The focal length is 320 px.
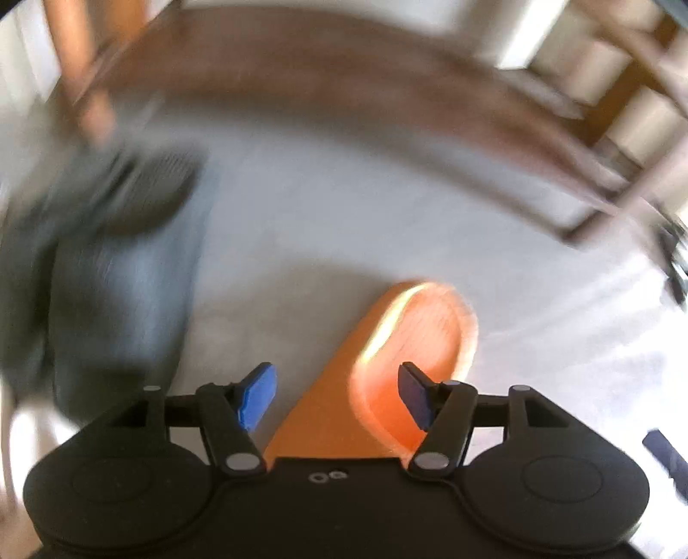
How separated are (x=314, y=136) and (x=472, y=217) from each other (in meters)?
0.158

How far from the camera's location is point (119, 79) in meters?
0.269

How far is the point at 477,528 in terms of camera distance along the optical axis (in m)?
0.041

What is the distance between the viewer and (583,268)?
0.269 m

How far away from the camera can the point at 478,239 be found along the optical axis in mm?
247

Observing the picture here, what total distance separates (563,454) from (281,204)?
25.8 centimetres

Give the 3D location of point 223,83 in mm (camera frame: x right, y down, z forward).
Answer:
(-132, -241, 281)

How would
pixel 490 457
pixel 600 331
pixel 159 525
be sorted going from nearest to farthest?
pixel 159 525 < pixel 490 457 < pixel 600 331

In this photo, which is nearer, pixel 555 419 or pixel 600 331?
pixel 555 419

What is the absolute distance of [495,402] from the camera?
0.088 metres

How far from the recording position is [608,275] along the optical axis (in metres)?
0.278

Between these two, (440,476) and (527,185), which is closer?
(440,476)

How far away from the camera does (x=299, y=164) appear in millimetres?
257

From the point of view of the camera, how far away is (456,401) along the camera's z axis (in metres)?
0.084

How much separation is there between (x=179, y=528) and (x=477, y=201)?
0.303 meters

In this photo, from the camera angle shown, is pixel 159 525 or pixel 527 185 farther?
pixel 527 185

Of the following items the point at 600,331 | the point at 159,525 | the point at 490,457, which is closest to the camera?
the point at 159,525

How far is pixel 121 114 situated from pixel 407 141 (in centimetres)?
31.3

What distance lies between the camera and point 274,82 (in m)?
0.293

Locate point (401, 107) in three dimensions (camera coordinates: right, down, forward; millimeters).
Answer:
(69, -215, 308)

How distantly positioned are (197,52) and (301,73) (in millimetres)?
175

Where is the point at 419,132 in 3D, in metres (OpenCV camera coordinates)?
(0.081, -0.171, 0.292)

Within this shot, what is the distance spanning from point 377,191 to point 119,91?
0.350 m
